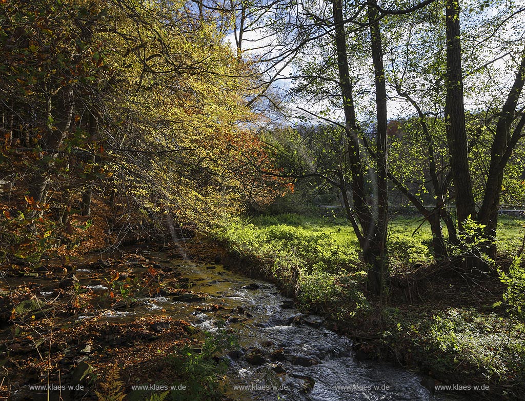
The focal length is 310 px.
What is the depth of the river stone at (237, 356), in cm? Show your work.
Opposite edges: (228, 356), (244, 353)
Physical size ~ 26.7 cm
Size in pixels = sqrt((244 - 228)**2 + (356 - 353)**2) = 16 px
Depth = focal length * physical size / size in pixels = 310 * 26.7 / 16 = 517.3 cm
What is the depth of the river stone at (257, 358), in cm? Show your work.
Opposite edges: (245, 358), (266, 358)
Physical size ~ 35.6 cm
Size in pixels = 266 - 245 = 21 px
Depth = focal length * physical size / size in pixels = 310 * 35.6 / 21 = 525.5 cm
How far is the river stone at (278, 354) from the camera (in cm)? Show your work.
Opposite edges: (270, 355), (285, 355)
Physical size ~ 26.8 cm
Size in pixels = 285 - 270 = 15 px
Depth = focal length * physical size / size in pixels = 310 * 26.8 / 15 = 553.9 cm
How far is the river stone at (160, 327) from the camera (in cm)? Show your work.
Opposite edges: (150, 328), (169, 326)
Physical size ~ 37.8 cm
Size in pixels = sqrt((169 - 150)**2 + (328 - 326)**2) = 19 px
Depth = focal length * physical size / size in pixels = 310 * 37.8 / 19 = 616.7 cm
